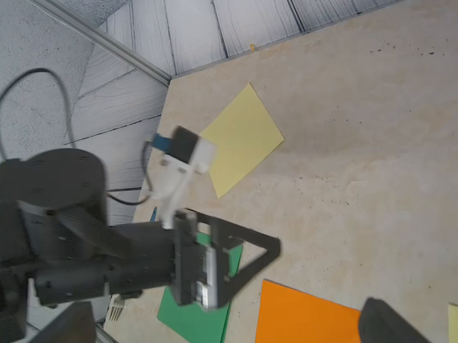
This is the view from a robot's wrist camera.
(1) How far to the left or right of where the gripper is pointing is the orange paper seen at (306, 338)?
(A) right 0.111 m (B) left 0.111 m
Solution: A
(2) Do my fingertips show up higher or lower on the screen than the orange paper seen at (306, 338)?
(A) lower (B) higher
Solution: B
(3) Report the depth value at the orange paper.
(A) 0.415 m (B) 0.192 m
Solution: A
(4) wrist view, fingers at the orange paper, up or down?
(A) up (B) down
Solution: B
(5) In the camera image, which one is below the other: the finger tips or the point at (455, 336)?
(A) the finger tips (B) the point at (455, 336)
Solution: B
